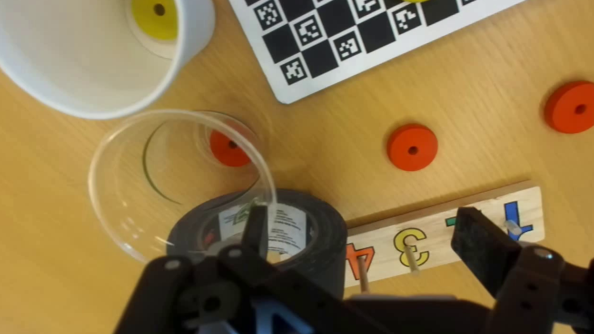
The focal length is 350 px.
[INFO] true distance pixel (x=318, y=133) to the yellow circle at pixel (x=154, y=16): 13.8 cm
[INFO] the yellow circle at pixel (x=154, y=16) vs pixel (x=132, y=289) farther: Pixel (x=132, y=289)
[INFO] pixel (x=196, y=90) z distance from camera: 26.3 cm
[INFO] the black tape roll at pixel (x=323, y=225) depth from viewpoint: 24.2 cm
